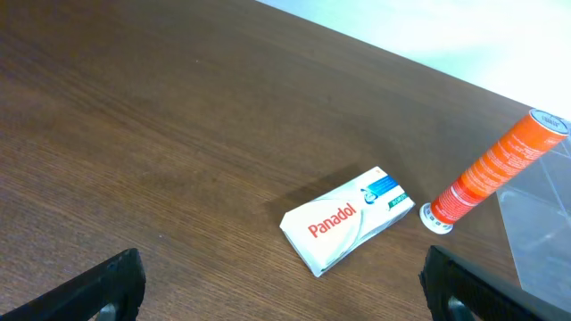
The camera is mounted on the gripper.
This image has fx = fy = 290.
Can you tell how far the white-and-blue Panadol carton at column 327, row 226 is from the camera in cm?
23.0
You're trying to reach the orange tube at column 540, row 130. Move left or right?
right
So is the white-and-blue Panadol carton left of the fingers, or right of them?
right
Up or down, and how much, to bring the fingers in line with the orange tube in the wrist camera picture in cm? Count down as positive.
-0.4
